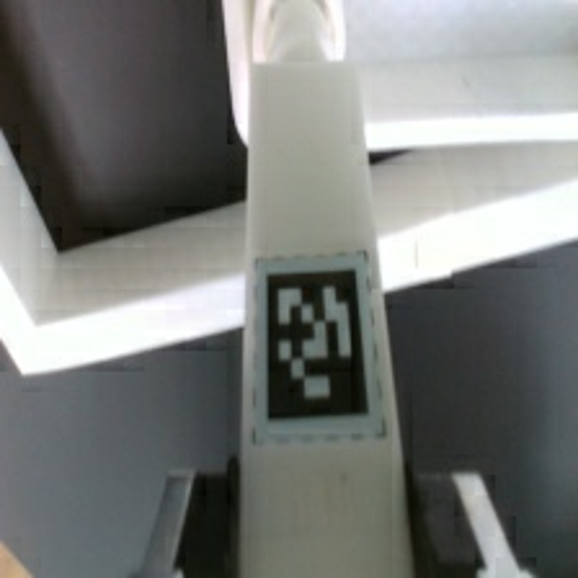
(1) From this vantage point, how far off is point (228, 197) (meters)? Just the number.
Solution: 0.209
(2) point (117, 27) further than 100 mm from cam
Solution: Yes
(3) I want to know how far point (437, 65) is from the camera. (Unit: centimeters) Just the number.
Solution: 17.6
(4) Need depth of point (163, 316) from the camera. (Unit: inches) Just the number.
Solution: 7.9
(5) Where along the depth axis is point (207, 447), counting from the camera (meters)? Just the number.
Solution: 0.306
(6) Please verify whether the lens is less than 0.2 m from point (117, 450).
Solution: No
